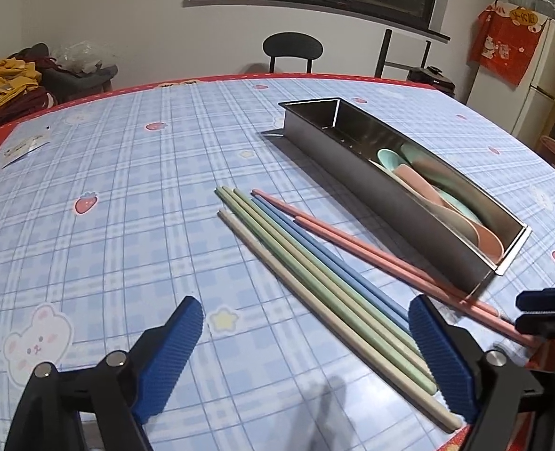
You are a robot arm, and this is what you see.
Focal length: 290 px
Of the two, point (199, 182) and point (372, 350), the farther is point (199, 182).
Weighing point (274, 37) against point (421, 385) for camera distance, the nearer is point (421, 385).
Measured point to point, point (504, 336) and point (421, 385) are 0.088 metres apart.
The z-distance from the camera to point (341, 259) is 0.205 metres.
